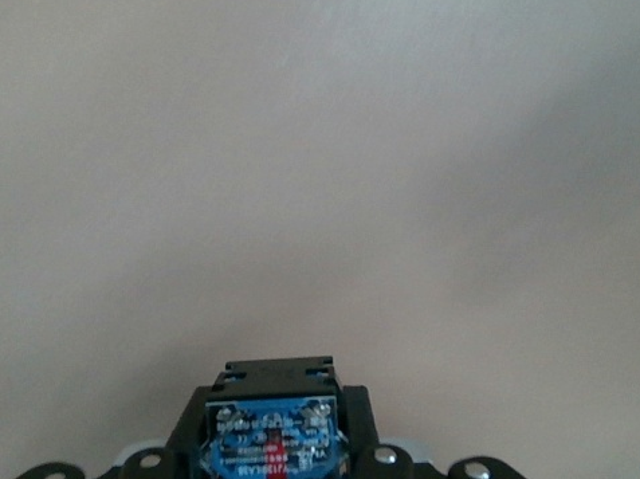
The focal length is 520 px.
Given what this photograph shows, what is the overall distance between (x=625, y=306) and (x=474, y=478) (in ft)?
0.887

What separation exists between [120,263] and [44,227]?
0.165 feet

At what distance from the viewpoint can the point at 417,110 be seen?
0.302 metres

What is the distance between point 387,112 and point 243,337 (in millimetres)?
163

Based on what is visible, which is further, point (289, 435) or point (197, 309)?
point (197, 309)

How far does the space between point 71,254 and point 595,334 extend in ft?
1.082

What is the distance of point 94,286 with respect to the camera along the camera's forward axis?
0.320 metres

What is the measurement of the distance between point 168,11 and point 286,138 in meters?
0.098

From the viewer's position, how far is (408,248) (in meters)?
0.318

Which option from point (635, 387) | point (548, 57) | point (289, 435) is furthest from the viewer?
point (635, 387)

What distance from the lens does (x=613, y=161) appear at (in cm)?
30.8

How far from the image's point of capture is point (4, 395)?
0.333 meters

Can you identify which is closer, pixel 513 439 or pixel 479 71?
pixel 479 71

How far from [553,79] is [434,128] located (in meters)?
0.074

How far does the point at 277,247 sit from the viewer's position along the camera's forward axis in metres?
0.317

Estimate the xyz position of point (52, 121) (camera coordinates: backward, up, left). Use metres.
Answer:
(-0.301, 0.070, 0.158)

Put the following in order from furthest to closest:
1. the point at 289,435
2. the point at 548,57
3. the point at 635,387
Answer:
the point at 635,387 > the point at 548,57 > the point at 289,435

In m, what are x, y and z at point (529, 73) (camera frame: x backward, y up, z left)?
(-0.298, 0.096, -0.121)

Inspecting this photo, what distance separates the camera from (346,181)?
0.310m

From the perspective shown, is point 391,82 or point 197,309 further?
point 197,309

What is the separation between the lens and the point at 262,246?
0.317 m

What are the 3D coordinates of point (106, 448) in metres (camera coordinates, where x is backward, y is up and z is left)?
(-0.340, -0.137, 0.140)

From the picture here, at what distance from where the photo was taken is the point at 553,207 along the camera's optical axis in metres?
0.313
